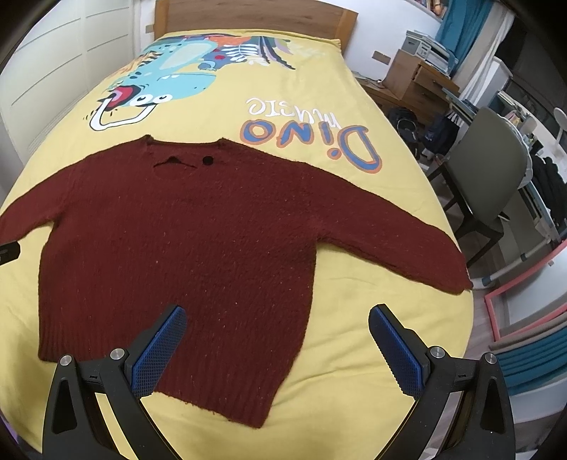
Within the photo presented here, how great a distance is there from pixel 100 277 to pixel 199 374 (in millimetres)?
185

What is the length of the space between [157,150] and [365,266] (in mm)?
441

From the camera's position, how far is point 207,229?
300mm

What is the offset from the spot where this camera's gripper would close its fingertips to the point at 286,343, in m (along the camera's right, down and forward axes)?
(0.006, 0.089, 0.125)

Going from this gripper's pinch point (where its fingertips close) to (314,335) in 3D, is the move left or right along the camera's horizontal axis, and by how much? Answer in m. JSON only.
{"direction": "right", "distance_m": 0.043}

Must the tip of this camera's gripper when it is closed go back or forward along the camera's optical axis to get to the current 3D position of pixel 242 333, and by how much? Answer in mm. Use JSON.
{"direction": "forward", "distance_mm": 122}

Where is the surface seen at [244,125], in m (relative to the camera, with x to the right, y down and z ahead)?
(-0.085, -0.276, 0.457)

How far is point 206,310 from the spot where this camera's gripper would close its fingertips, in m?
0.163

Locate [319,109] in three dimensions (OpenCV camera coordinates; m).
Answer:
(0.121, -0.416, 0.586)

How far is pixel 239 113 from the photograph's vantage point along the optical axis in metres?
0.485

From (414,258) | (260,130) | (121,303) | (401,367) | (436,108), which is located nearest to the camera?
(401,367)

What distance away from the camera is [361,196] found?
0.379 metres

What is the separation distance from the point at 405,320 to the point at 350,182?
10.45 inches

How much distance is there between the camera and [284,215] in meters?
0.329

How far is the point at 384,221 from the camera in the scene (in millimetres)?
364

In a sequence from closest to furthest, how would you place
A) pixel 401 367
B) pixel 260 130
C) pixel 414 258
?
pixel 401 367 → pixel 414 258 → pixel 260 130

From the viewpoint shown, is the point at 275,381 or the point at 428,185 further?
the point at 428,185

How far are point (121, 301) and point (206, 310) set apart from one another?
11.6 centimetres

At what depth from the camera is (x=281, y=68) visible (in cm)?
77.5

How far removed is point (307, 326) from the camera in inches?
10.67

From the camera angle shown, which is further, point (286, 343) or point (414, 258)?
point (414, 258)

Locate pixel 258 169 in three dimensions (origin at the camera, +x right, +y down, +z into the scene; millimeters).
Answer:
(-37, -127, 363)

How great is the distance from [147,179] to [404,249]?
0.466 metres

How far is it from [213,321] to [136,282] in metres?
0.112

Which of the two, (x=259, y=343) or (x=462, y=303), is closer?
(x=259, y=343)

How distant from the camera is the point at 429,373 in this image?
5.4 centimetres

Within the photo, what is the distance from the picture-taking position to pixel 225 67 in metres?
0.695
